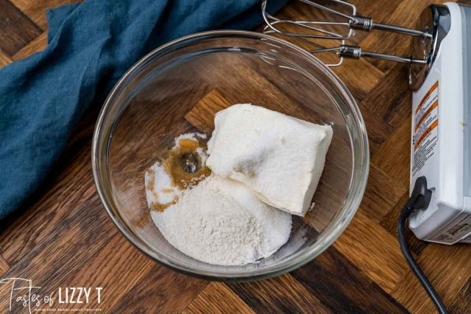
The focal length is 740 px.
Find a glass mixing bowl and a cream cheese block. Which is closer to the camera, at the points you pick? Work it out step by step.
Glass mixing bowl: pixel (200, 97), depth: about 65.8 cm
Cream cheese block: pixel (269, 154), depth: about 57.8 cm
Compare the depths: 57.8 < 65.8
Closer to the camera: cream cheese block
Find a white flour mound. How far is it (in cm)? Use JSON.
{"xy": [223, 223], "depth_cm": 59.1}
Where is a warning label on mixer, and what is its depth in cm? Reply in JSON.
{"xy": [425, 128], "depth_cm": 62.7}
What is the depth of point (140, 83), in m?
0.623
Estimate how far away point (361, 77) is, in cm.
67.8
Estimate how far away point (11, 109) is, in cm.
65.1
